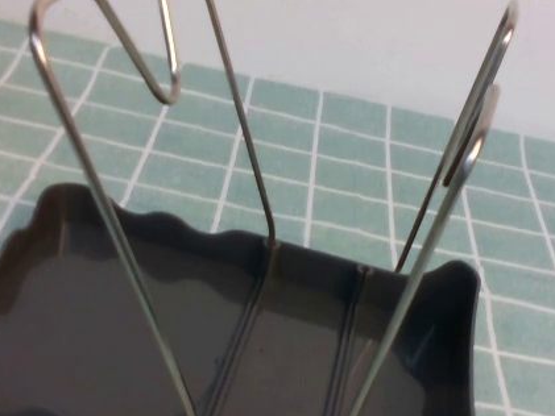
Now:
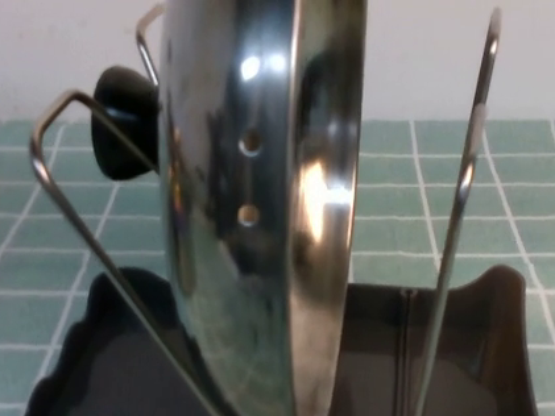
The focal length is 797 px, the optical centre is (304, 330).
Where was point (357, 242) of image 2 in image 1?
[319, 211]
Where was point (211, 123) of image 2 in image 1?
moved
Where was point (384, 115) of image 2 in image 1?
[363, 94]
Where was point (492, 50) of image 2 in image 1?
[505, 40]
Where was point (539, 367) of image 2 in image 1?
[474, 367]
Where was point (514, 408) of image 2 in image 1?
[446, 399]
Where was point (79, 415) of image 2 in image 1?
[4, 324]
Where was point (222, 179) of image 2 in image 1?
moved
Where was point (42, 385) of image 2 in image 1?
out of view
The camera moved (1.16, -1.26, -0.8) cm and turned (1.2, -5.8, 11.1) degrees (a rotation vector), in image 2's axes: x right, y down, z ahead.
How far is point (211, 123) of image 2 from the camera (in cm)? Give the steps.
Match in image 1: it moved, so can't triangulate
Estimated depth ≈ 19.1 cm
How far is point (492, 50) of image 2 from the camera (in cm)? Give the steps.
Match in image 1: (505, 40)
Lens distortion: small
Without the rotation = (505, 40) rotated by (-1.2, 5.8, -11.1) degrees = (531, 9)
Parallax in y = 9 − 50 = -41 px
Pixels from centre = 9 − 330 = -321 px
Depth = (focal length × move down − pixels from centre × move ahead) ÷ parallax = (797 × (-1.26) − (-321) × (-0.8)) ÷ (-41) = (-1004.22 − 256.8) ÷ (-41) = -1261.02 ÷ (-41) = 30.8 cm
